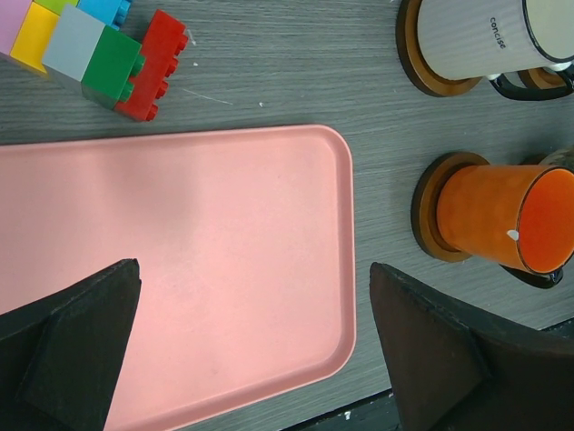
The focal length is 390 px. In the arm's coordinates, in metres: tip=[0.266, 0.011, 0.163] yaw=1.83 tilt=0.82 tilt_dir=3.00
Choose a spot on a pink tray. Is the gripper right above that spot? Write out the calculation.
Pink tray: at (223, 205)
Where the gripper would land: (178, 219)
Error right in the image ≈ 0.035 m
Error up in the image ≈ 0.009 m
Image right, in the arm's axes = (cos(yaw), sin(yaw)) = (cos(1.83), sin(1.83)) = (-0.256, 0.967)
Image up, in the arm's axes = (-sin(yaw), cos(yaw)) = (-0.967, -0.256)
Move = error right · image right + error up · image up = 0.035 · (-0.256, 0.967) + 0.009 · (-0.967, -0.256) = (-0.018, 0.032) m
Goal = tip + move = (0.266, 0.011) + (-0.018, 0.032) = (0.248, 0.043) m
Distance to move = √((-0.018)² + 0.032²) = 0.037 m
Lined up (within 0.02 m)? 0.037 ≥ 0.02, so no
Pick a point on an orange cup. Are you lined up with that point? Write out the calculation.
Orange cup: at (509, 206)
Where the gripper would land: (178, 219)
Error right in the image ≈ 0.239 m
Error up in the image ≈ 0.008 m
Image right, in the arm's axes = (cos(yaw), sin(yaw)) = (cos(1.83), sin(1.83)) = (-0.256, 0.967)
Image up, in the arm's axes = (-sin(yaw), cos(yaw)) = (-0.967, -0.256)
Move = error right · image right + error up · image up = 0.239 · (-0.256, 0.967) + 0.008 · (-0.967, -0.256) = (-0.069, 0.229) m
Goal = tip + move = (0.266, 0.011) + (-0.069, 0.229) = (0.197, 0.240) m
Distance to move = √((-0.069)² + 0.229²) = 0.239 m
Lined up (within 0.02 m)? 0.239 ≥ 0.02, so no
